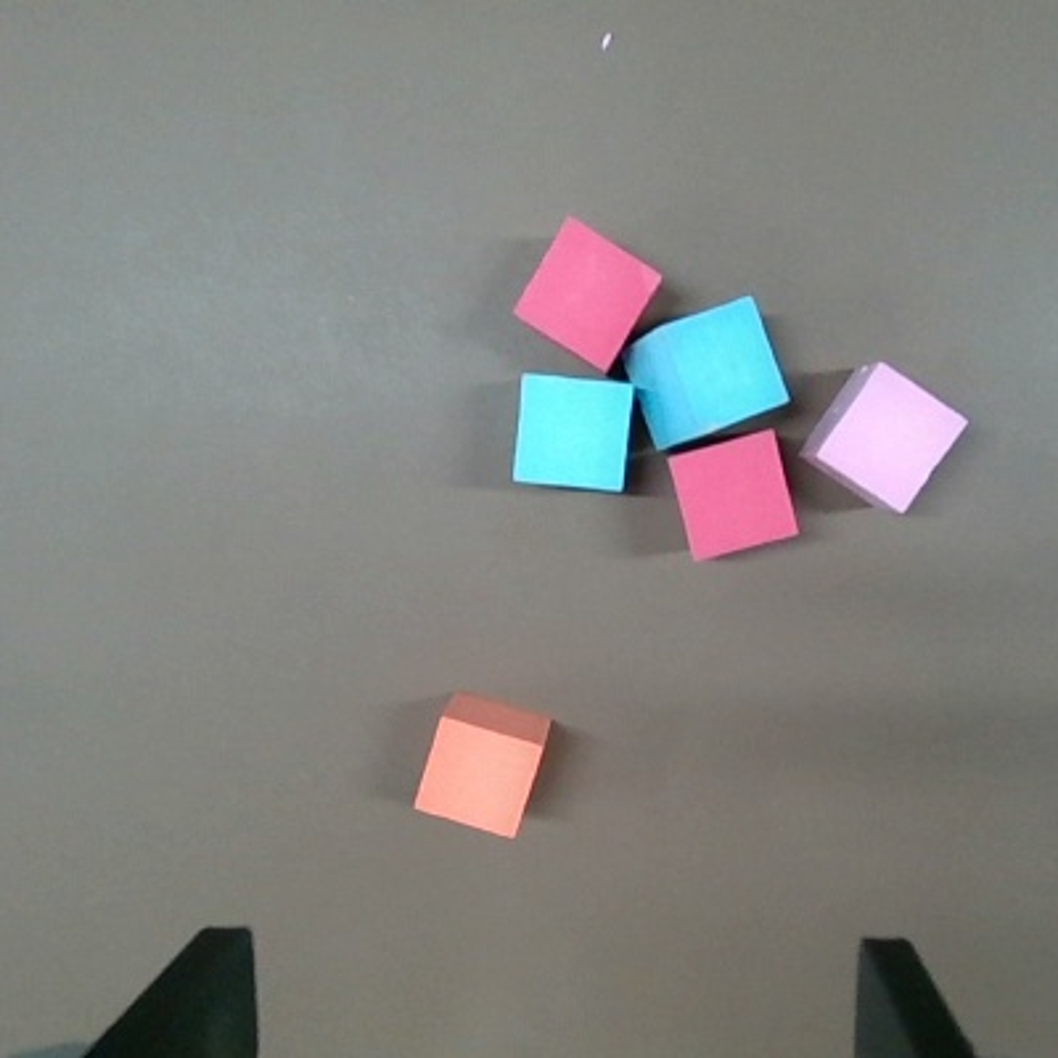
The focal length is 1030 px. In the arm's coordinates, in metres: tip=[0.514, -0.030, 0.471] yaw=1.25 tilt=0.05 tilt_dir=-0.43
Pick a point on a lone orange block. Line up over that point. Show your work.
Lone orange block: pixel (482, 765)
Spot straight below the gripper: (610, 599)
Gap right in the image ≈ -0.074 m
Gap up in the image ≈ -0.089 m
Image right, in the arm's axes = (cos(yaw), sin(yaw)) = (cos(1.25), sin(1.25)) = (0.315, 0.949)
Image up, in the arm's axes = (-sin(yaw), cos(yaw)) = (-0.949, 0.315)
Move = gap right × image right + gap up × image up = -0.074 × (0.315, 0.949) + (-0.089) × (-0.949, 0.315) = (0.061, -0.098) m
New position = tip + move = (0.514, -0.030) + (0.061, -0.098) = (0.575, -0.128) m
Distance to move = √(0.061² + (-0.098)²) = 0.115 m
Lined up already (within 0.02 m)? 0.115 ≥ 0.02, so no
